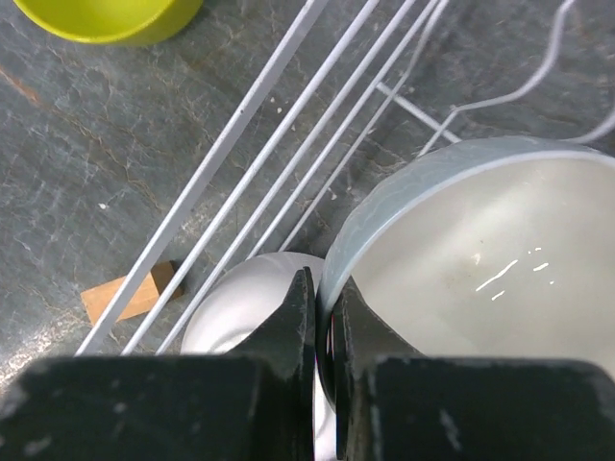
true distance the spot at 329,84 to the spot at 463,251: 13.1 centimetres
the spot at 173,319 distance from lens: 27.5 centimetres
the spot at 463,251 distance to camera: 16.5 centimetres
